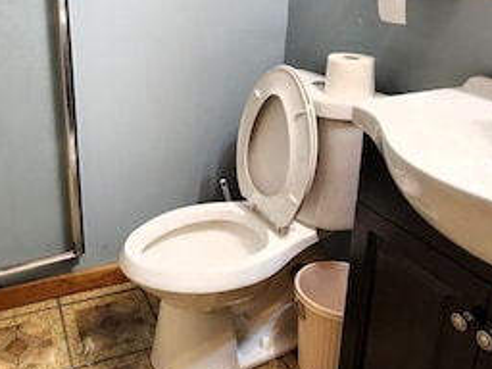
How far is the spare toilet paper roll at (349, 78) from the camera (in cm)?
129.8
